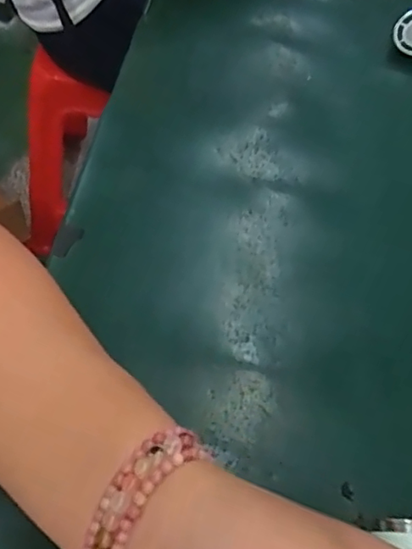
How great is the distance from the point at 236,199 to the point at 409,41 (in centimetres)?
24.3

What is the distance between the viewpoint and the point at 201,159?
1.442 ft

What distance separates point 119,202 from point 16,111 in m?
1.435

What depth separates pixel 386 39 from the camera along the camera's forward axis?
0.537 meters

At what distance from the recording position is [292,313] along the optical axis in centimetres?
37.9

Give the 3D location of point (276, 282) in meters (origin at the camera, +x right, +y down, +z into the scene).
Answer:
(0.046, 0.003, 0.389)

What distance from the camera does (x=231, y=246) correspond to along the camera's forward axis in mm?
398

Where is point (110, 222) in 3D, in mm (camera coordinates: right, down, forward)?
(-67, -38, 394)

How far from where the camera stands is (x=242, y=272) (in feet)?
1.273

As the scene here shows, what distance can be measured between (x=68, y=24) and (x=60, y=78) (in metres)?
0.173

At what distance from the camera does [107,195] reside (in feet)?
1.334

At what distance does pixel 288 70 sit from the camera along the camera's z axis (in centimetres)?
50.7

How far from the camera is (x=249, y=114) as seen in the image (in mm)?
468

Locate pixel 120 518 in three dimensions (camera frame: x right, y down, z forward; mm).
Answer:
(-30, 83, 206)

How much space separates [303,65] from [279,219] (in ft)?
0.612

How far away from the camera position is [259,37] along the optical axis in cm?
53.4

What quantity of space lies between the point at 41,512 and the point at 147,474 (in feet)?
0.207

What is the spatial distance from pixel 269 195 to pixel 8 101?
146.6cm
